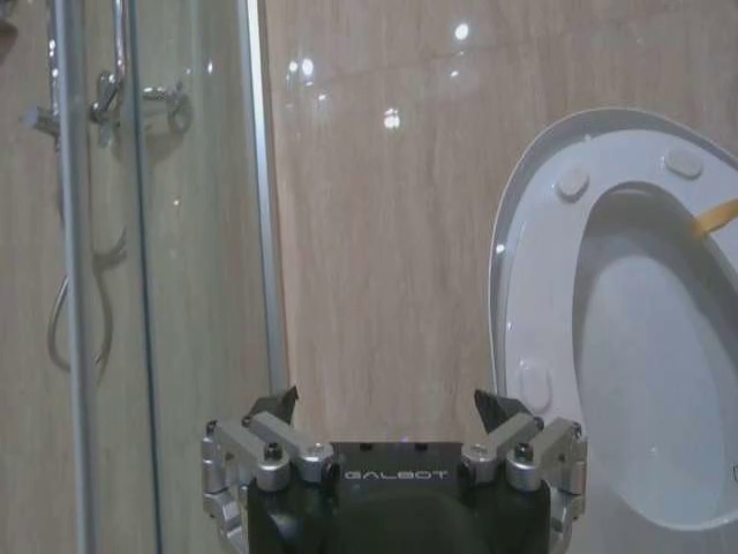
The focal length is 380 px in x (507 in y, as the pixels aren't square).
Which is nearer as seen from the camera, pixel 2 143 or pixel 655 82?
pixel 655 82

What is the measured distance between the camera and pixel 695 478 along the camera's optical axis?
0.441 metres

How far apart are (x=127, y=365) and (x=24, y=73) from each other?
2.904 ft

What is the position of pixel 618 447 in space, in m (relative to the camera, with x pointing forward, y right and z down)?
(0.476, 0.320, 0.154)

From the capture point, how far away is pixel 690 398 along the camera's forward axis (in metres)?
0.469

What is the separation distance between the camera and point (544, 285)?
0.452 meters

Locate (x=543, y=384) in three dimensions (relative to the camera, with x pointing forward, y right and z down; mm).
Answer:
(412, 192, 81)

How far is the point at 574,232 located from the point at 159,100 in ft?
1.846

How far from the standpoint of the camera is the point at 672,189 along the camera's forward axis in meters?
0.455

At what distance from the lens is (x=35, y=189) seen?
0.894 meters

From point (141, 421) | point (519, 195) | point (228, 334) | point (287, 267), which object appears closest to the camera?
point (141, 421)

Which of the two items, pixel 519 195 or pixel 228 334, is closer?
pixel 519 195

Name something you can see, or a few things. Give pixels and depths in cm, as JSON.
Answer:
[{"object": "lid", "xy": [502, 242], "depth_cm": 49.5}]

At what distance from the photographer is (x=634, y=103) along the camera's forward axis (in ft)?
2.428

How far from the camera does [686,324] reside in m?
0.482

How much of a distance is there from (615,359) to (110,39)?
69.8 cm

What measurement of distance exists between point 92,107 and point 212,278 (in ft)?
0.888

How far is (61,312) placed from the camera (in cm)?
86.7
